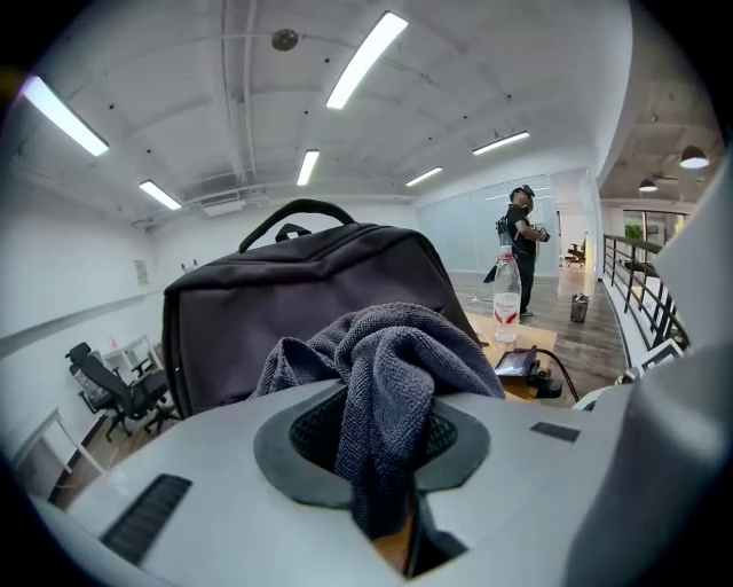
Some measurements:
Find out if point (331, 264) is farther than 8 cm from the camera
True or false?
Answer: True.
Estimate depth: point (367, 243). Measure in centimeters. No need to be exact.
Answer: Looks like 18 cm.
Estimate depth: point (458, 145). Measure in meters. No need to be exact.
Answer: Depth: 3.33 m.
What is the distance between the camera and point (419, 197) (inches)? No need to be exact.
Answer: It's roughly 210 in from the lens.
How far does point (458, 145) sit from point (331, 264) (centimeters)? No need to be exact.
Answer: That's roughly 544 cm.
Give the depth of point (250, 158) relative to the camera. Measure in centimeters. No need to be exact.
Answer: The camera is 249 cm from point (250, 158).
